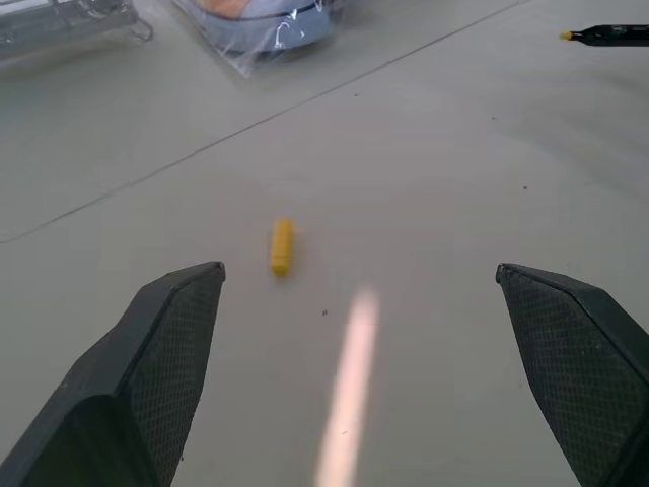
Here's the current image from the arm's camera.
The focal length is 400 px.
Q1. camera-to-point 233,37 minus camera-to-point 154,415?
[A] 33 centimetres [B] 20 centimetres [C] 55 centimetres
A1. [A]

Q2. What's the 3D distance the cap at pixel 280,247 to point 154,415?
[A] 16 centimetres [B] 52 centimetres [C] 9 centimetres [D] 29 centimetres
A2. [A]

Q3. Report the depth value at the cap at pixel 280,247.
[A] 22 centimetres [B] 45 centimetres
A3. [A]

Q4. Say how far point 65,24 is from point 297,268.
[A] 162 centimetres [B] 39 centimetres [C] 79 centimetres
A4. [B]

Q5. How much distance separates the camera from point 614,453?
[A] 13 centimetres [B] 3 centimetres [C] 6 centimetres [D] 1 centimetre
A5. [C]

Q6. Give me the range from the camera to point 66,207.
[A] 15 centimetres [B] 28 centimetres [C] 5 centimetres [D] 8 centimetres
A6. [B]

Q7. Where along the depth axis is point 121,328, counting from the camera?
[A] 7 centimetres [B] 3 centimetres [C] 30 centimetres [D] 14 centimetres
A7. [A]

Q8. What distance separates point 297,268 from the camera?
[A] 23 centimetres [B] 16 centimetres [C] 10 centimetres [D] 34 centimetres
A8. [A]

